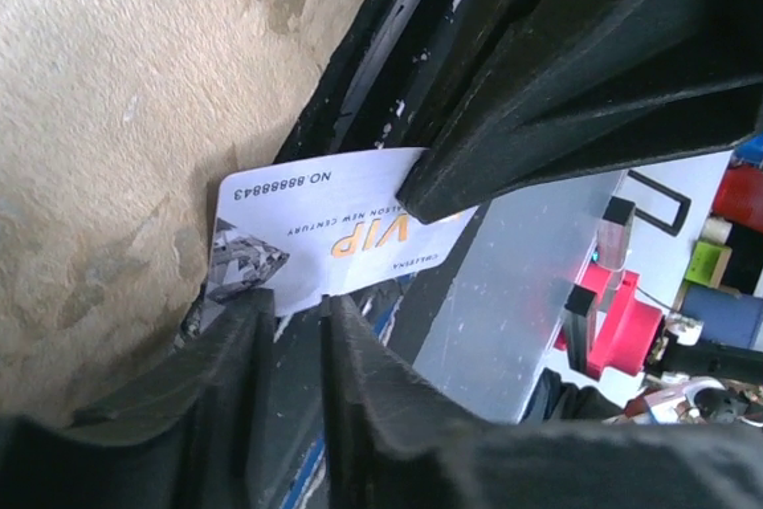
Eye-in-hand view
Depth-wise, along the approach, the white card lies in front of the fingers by 16 mm.
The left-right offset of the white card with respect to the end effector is 6 mm right.
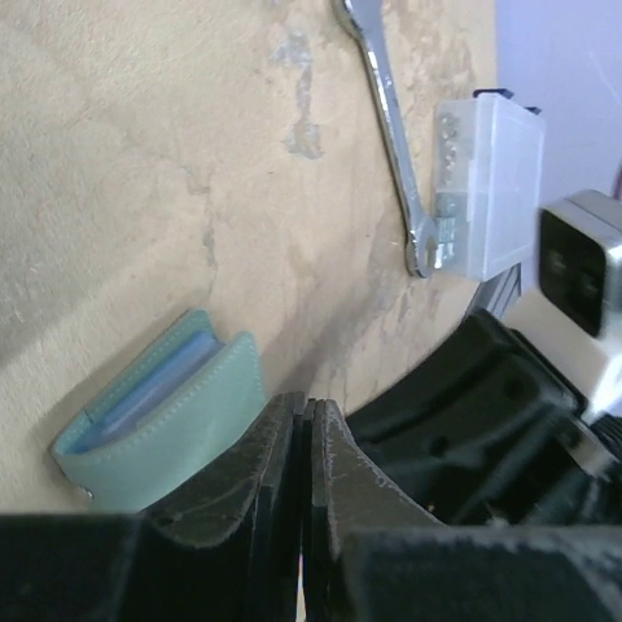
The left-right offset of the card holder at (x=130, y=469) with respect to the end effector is 55 mm left.
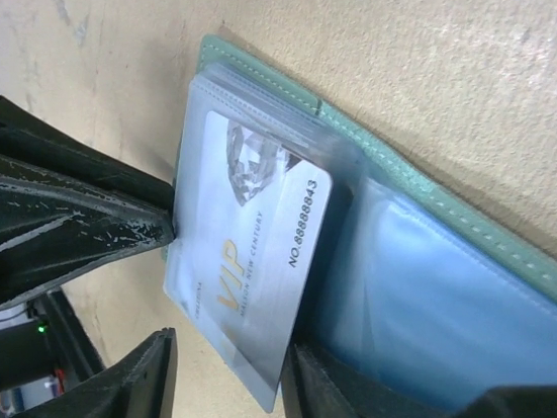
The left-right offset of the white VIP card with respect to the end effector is 8 mm right.
